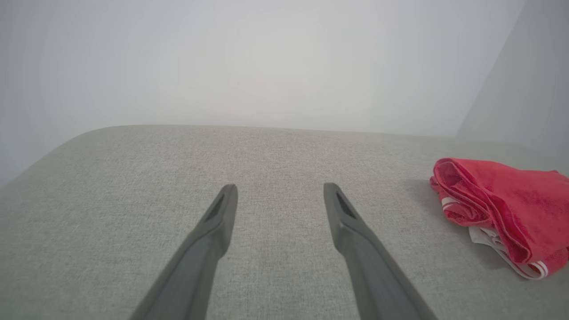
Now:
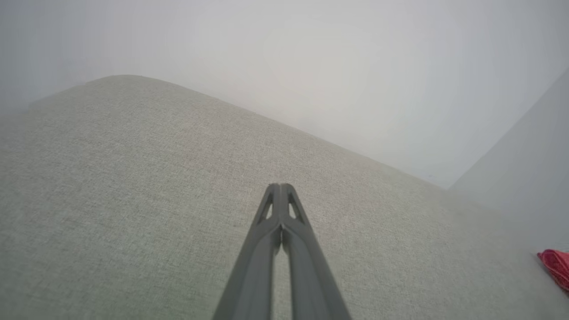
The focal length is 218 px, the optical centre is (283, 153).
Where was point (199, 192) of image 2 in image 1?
[163, 238]
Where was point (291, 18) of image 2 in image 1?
[231, 18]
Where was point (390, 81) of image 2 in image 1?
[356, 45]
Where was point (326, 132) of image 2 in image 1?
[309, 119]
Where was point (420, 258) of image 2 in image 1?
[432, 230]
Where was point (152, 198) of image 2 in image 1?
[110, 263]
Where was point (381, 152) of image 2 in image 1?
[372, 120]
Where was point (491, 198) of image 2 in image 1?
[503, 129]
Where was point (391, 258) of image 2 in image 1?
[398, 242]
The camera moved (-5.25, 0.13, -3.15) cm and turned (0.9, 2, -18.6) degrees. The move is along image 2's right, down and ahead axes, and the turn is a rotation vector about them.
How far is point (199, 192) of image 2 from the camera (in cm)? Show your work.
In image 1: (163, 238)
Lens distortion: small
With the camera's turn undone = (163, 238) rotated by (-0.9, -2, 18.6) degrees = (130, 199)
Parallax in x = 130 - 199 = -69 px
Pixels from centre = 130 - 283 = -153 px
Depth = (focal length · move right - pixels from centre · move ahead) / parallax = (218 · (-5.25) - (-153) · (-3.15)) / (-69) = (-1144.5 - 481.95) / (-69) = -1626.45 / (-69) = 23.6 cm
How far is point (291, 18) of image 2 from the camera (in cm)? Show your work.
In image 1: (231, 18)
Lens distortion: small
With the camera's turn undone = (231, 18) rotated by (-0.9, -2, 18.6) degrees = (269, 11)
Parallax in x = 269 - 291 = -22 px
Pixels from centre = 269 - 283 = -14 px
Depth = (focal length · move right - pixels from centre · move ahead) / parallax = (218 · (-5.25) - (-14) · (-3.15)) / (-22) = (-1144.5 - 44.1) / (-22) = -1188.6 / (-22) = 54.0 cm
